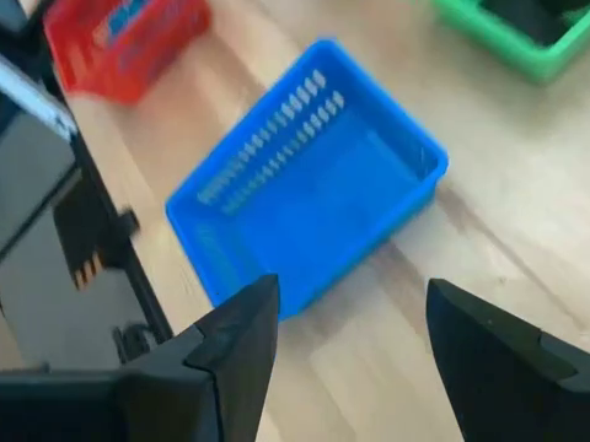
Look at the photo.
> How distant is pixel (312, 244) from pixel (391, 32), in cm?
15.8 cm
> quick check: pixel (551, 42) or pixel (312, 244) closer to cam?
pixel (551, 42)
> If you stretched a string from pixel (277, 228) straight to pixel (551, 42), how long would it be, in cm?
19.9 cm
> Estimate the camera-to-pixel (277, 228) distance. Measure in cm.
28.8 cm
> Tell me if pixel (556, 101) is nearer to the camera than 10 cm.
no
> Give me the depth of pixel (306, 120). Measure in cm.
26.7 cm
